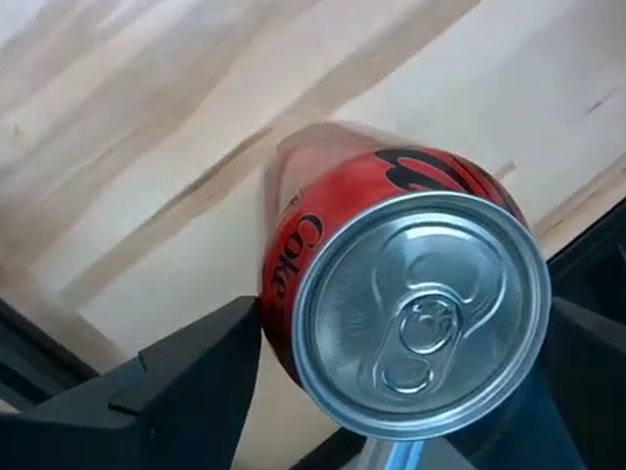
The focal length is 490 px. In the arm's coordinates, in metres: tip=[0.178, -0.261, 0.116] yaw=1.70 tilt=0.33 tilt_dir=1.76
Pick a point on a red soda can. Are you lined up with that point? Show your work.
Red soda can: pixel (422, 323)
Where the gripper would land: (398, 315)
Gap right in the image ≈ -0.002 m
Gap up in the image ≈ 0.006 m
Image right, in the arm's axes = (cos(yaw), sin(yaw)) = (cos(1.70), sin(1.70)) = (-0.129, 0.992)
Image up, in the arm's axes = (-sin(yaw), cos(yaw)) = (-0.992, -0.129)
Move = gap right × image right + gap up × image up = -0.002 × (-0.129, 0.992) + 0.006 × (-0.992, -0.129) = (-0.006, -0.003) m
Goal = tip + move = (0.178, -0.261) + (-0.006, -0.003) = (0.172, -0.264) m
Length of the move = √((-0.006)² + (-0.003)²) = 0.007 m
Lined up (within 0.02 m)? 0.007 < 0.02, so yes
